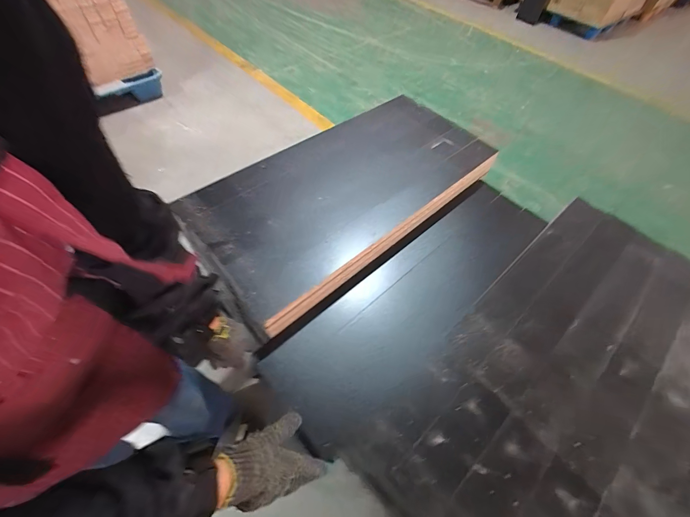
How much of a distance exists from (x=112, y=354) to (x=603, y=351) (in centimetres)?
78.9

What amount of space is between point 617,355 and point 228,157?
189.3cm

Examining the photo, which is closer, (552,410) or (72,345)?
(72,345)

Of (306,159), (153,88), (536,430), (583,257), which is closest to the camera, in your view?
(536,430)

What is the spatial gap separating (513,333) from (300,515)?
74.6 centimetres

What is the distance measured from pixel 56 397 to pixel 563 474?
2.205 ft

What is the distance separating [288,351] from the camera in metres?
0.566

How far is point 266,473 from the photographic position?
0.371 metres

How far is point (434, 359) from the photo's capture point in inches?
20.70

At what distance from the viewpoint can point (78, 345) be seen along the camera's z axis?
1.212 feet

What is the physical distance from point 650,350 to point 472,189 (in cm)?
50.8

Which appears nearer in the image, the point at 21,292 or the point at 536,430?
the point at 21,292

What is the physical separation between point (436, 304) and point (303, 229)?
1.056ft

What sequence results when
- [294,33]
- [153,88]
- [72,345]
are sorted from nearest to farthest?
[72,345], [153,88], [294,33]

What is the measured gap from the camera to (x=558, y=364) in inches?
20.22

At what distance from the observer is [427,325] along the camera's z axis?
1.938 ft

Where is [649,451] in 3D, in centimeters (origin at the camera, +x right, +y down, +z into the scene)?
(44.7, 28.3, 44.5)

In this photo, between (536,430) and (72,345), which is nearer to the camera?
(72,345)

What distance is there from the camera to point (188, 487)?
313 mm

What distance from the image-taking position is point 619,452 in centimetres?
44.2

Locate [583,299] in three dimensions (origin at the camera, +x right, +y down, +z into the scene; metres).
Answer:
(0.458, 0.079, 0.581)

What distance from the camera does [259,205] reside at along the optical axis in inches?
27.00

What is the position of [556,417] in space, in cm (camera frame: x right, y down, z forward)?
(32.7, 24.6, 46.8)
